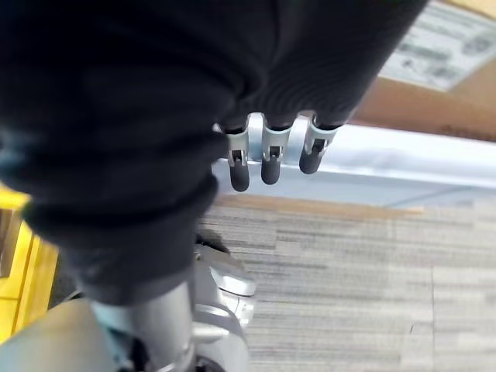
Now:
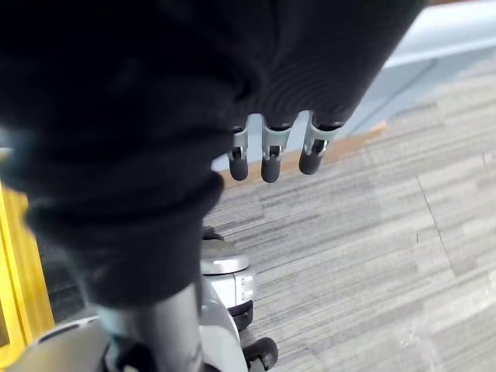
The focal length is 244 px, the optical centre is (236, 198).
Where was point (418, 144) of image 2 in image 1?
[443, 237]
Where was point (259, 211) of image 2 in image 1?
[272, 241]
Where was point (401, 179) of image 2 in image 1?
[417, 264]
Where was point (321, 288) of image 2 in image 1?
[302, 340]
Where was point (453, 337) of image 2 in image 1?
out of view
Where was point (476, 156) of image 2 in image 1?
[493, 269]
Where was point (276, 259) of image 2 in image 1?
[270, 294]
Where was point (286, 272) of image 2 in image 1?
[274, 310]
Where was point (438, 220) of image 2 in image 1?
[437, 318]
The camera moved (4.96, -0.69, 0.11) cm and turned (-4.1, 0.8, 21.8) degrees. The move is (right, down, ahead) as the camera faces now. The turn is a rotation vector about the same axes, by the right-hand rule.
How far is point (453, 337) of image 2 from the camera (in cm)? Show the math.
In image 1: out of view, so can't triangulate
Estimated depth ≈ 65.1 cm
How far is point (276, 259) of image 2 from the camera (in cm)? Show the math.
In image 1: (270, 294)
Lens distortion: small
Without the rotation = (270, 294) rotated by (4.1, -0.8, -21.8) degrees = (295, 256)
Disparity in x = 295 - 276 = 19 px
Pixels from centre = 295 - 236 = 59 px
Depth = (focal length · move right - pixels from centre · move ahead) / disparity = (244 · 4.96 - 59 · 0.11) / 19 = (1210.24 - 6.49) / 19 = 1203.75 / 19 = 63.4 cm
